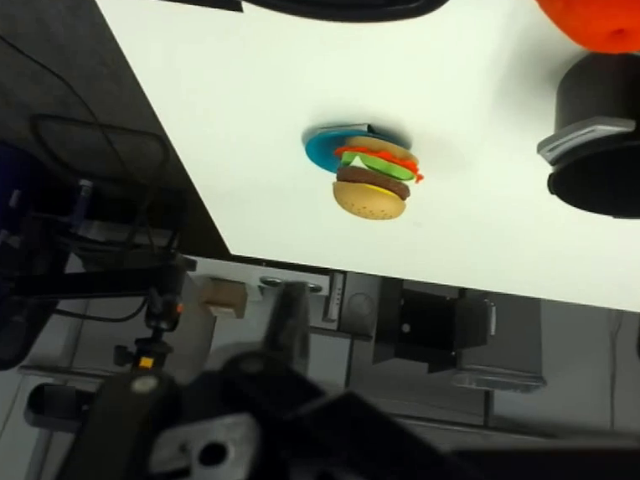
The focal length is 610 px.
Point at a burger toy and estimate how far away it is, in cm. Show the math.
Pixel: (378, 172)
Edges: (361, 217), (386, 141)
Size in the image = sqrt((386 - 361)**2 + (217 - 141)**2) = 80 px
Real size ~ 7.1 cm
Distance = focal length * real size / size in the image = 610 * 7.1 / 80 = 54.1 cm
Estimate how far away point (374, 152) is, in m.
0.532
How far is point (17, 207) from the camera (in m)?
2.103
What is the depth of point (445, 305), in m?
2.364
